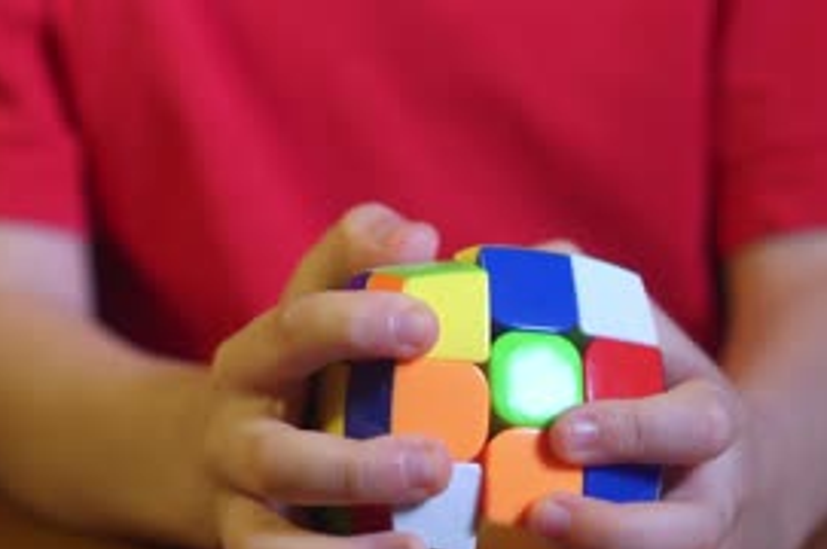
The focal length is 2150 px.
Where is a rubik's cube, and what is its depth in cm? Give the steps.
Pixel: (498, 391)
Endpoints: (358, 532), (605, 263)
Size in the image = √((605 - 358)² + (532 - 263)²) = 365 px
Real size ≈ 6.6 cm
Distance from the camera = focal length · real size / size in the image = 2150 · 6.6 / 365 = 38.9 cm
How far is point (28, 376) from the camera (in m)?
0.540
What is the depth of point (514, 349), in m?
0.388
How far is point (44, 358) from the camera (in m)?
0.541
